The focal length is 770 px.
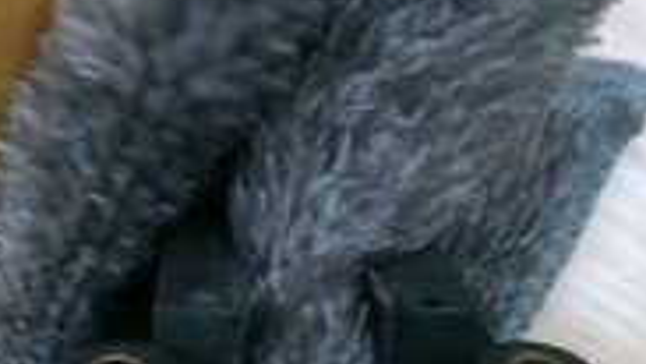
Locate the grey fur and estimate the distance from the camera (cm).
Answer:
(301, 266), 8.3 cm

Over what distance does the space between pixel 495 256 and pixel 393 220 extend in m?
0.031

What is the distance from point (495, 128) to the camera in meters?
0.087

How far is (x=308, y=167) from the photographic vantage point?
8.3cm

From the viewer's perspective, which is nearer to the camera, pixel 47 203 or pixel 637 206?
pixel 47 203

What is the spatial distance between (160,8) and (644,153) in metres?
0.100

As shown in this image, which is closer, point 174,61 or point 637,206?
point 174,61

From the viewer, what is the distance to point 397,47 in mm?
81

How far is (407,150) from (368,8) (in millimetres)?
15

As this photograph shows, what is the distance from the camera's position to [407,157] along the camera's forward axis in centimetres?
8.4

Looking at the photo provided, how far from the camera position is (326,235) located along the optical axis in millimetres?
83

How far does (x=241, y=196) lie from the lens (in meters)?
0.086

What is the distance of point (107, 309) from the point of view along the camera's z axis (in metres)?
0.089

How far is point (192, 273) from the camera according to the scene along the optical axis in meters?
0.080

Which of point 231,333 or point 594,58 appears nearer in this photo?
point 231,333

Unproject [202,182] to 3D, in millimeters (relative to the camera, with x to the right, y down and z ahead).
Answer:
(-14, 0, 89)

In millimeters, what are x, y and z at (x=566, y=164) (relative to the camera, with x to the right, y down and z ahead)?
(33, -2, 112)
